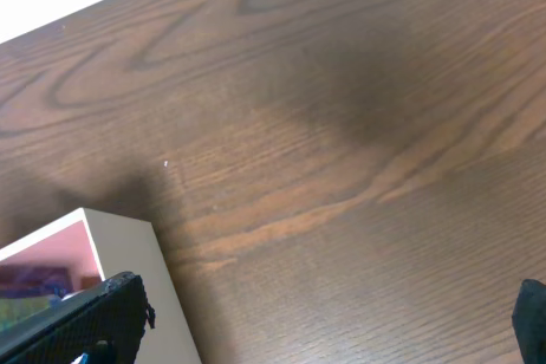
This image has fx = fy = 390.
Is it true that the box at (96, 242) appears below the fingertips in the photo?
No.
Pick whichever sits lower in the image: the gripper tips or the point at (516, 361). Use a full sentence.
The point at (516, 361) is lower in the image.
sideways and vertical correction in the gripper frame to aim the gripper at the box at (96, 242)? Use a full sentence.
To center the box at (96, 242) on the tool axis, the gripper moves 16.9 centimetres to the left and 9.4 centimetres down.
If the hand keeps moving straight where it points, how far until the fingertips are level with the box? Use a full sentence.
The along-axis distance from the fingertips to the box works out to 15.8 centimetres.
